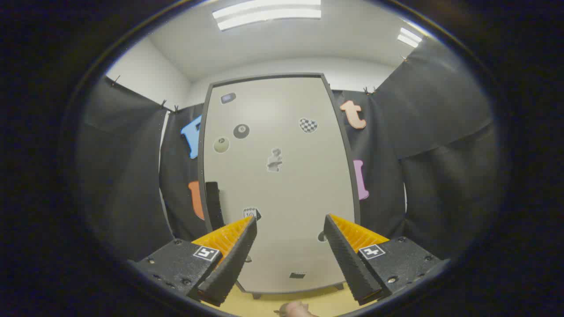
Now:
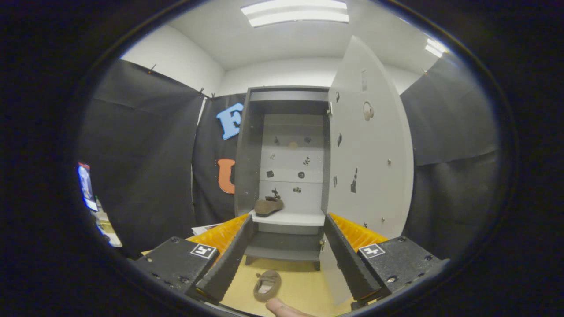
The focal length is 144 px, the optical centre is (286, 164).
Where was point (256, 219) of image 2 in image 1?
hidden
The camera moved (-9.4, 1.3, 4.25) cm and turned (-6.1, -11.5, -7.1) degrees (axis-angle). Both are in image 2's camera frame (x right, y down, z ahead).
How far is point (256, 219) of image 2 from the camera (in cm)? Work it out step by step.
Match in image 1: hidden, so can't triangulate
Depth ≈ 53.8 cm
